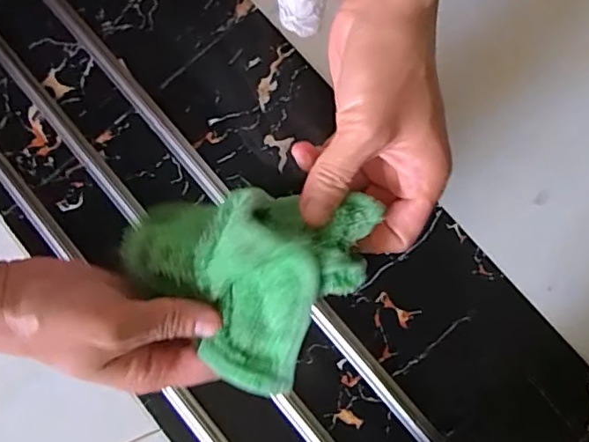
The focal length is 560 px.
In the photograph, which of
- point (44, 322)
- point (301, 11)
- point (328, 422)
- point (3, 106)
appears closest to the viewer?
point (44, 322)

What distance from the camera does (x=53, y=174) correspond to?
418 millimetres

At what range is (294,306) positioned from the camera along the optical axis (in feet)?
0.88

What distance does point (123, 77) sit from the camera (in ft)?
1.38

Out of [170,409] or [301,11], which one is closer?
[301,11]

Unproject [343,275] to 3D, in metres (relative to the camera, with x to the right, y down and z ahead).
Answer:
(0.024, 0.026, 0.268)

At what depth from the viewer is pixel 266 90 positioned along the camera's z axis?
0.42 meters

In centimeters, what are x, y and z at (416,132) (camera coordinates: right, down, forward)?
(5.5, -4.0, 25.4)

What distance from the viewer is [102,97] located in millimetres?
422

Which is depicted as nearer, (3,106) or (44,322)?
(44,322)

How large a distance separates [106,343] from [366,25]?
191 millimetres

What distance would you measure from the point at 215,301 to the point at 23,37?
0.29m

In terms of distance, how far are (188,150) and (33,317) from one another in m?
0.18

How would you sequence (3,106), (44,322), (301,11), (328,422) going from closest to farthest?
1. (44,322)
2. (301,11)
3. (328,422)
4. (3,106)

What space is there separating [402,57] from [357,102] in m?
0.03

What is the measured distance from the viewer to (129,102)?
0.42m

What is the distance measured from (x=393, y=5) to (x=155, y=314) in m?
0.18

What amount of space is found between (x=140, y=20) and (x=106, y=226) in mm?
162

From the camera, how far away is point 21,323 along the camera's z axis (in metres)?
0.26

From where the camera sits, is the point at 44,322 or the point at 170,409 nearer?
the point at 44,322

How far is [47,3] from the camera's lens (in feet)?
1.41

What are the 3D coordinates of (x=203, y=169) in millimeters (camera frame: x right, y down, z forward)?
(-66, -37, 407)

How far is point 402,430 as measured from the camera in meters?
0.37
